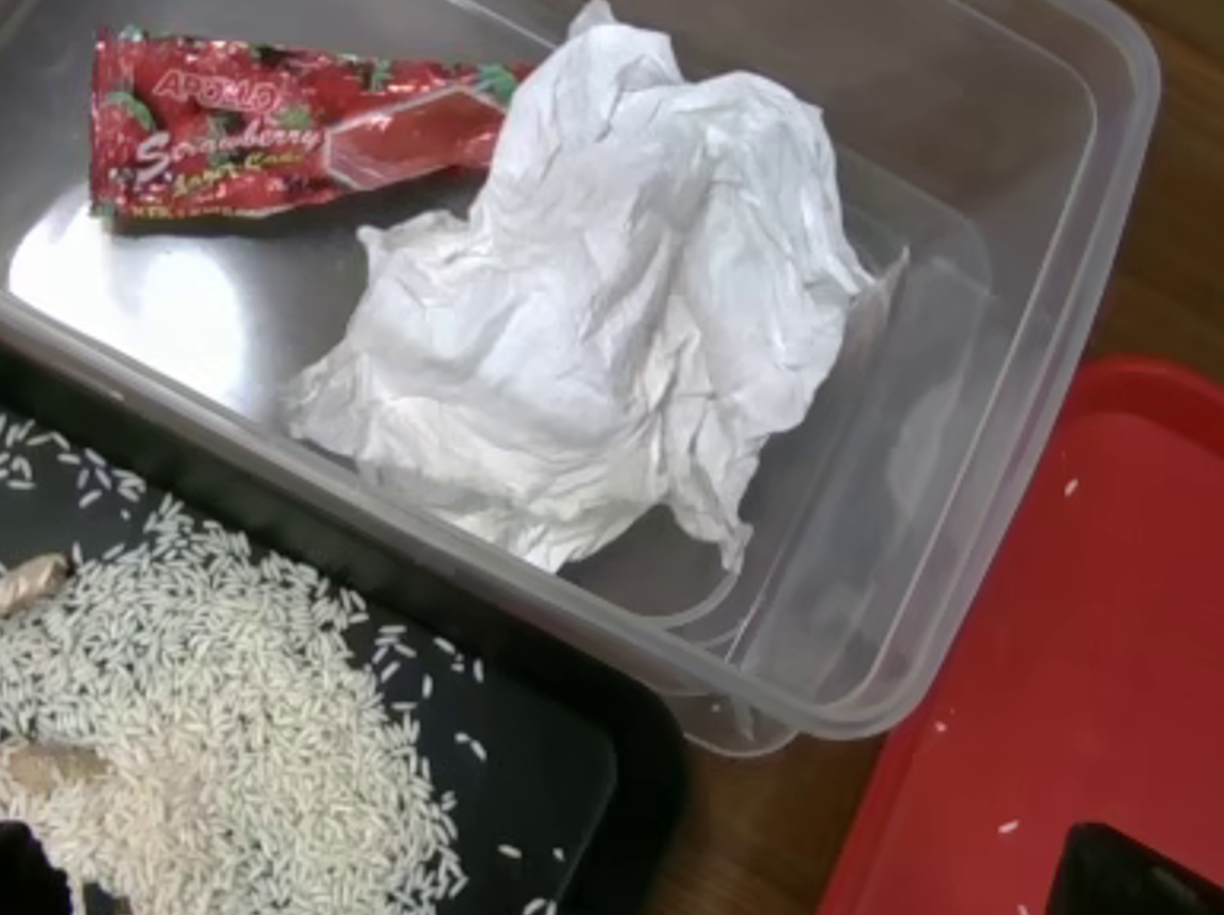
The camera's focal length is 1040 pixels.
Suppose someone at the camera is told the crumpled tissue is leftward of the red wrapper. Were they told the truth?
no

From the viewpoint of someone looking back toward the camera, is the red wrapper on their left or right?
right

